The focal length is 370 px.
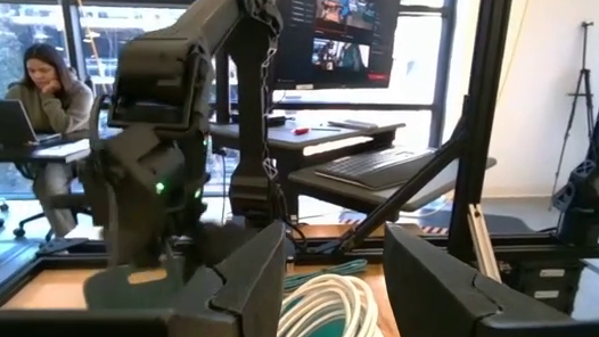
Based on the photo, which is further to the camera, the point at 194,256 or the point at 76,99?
the point at 76,99

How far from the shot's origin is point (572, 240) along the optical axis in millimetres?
684

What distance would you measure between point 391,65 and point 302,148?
615mm

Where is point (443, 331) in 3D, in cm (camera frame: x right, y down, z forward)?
(2.7, 3.1, 6.8)

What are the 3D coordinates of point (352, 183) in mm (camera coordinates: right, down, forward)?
(122, 36, 852)

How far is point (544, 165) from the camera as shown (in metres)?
3.25

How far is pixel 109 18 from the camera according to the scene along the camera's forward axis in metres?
2.97

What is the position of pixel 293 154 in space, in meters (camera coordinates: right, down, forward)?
(-0.017, -0.037, 0.975)

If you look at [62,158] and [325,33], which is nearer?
[325,33]

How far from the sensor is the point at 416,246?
0.286 ft

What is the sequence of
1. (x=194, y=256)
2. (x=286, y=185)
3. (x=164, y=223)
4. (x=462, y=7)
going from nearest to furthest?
(x=164, y=223) → (x=194, y=256) → (x=286, y=185) → (x=462, y=7)

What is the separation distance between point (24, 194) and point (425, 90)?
3599 mm

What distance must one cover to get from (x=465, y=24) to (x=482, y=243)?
301.8 centimetres

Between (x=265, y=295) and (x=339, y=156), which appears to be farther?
(x=339, y=156)

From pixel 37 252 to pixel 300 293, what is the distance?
481 mm

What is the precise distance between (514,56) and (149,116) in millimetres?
3316

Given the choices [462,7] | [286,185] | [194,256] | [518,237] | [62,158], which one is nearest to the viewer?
[194,256]

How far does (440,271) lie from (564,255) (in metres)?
0.76

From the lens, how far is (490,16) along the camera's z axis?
55.9 cm

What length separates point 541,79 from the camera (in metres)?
3.03

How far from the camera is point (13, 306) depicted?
50.7 cm

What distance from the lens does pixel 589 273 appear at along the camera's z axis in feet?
7.26

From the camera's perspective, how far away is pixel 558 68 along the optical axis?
3.02 metres
